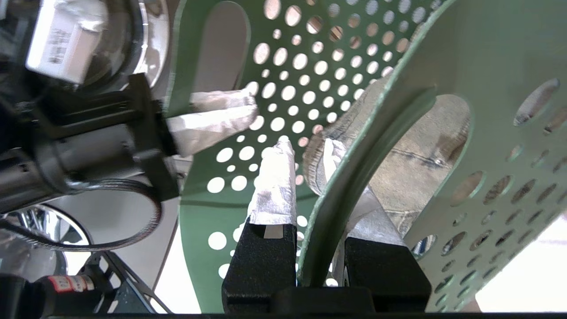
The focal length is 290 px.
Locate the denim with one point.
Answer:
(421, 150)

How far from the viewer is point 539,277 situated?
0.53 meters
